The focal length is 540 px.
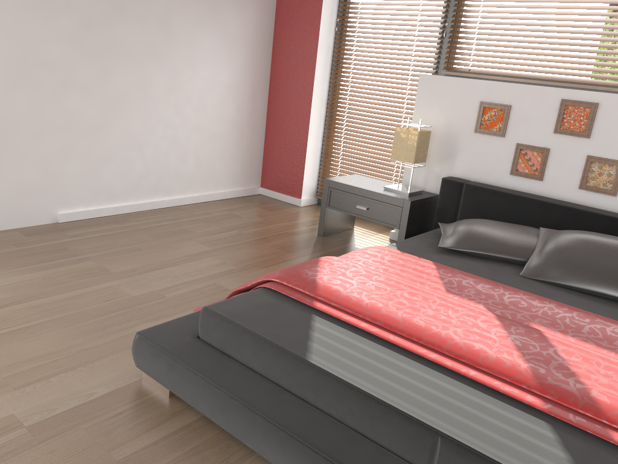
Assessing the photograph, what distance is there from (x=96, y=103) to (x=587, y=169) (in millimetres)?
3079

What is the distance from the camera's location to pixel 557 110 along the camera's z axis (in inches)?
125

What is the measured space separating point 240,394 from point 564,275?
1.65 meters

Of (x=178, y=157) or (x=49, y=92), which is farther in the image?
(x=178, y=157)

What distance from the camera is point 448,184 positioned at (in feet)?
11.4

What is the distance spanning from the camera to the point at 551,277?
249 cm

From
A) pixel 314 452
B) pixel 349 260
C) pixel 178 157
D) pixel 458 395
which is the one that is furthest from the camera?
pixel 178 157

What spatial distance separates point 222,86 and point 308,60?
0.73 meters

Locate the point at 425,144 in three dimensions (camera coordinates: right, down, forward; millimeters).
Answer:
(773, -577, 3543)

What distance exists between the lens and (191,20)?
3913mm

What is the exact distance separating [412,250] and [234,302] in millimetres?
1174

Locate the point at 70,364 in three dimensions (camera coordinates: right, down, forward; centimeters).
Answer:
(-89, 49, 199)

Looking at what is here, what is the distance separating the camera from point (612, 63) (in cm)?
320

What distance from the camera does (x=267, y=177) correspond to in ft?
16.0

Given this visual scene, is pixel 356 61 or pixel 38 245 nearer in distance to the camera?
pixel 38 245

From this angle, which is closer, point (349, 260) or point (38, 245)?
point (349, 260)

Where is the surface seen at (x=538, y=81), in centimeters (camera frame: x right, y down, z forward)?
(148, -97, 345)

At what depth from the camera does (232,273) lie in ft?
9.91

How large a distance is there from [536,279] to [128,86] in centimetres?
285

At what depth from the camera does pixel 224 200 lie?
4.59 metres

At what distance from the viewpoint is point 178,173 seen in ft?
13.8

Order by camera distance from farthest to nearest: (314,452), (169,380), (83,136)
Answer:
(83,136)
(169,380)
(314,452)

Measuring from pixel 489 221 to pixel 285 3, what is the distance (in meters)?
2.66
